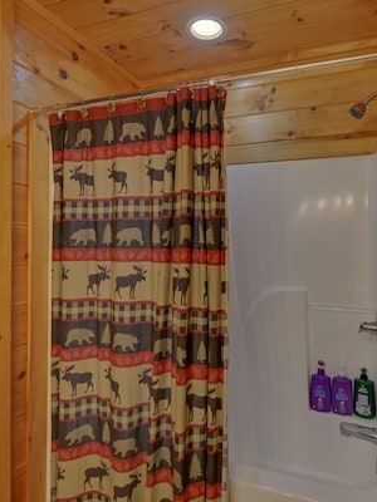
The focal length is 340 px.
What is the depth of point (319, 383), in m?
1.68
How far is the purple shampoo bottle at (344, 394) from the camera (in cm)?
164.0
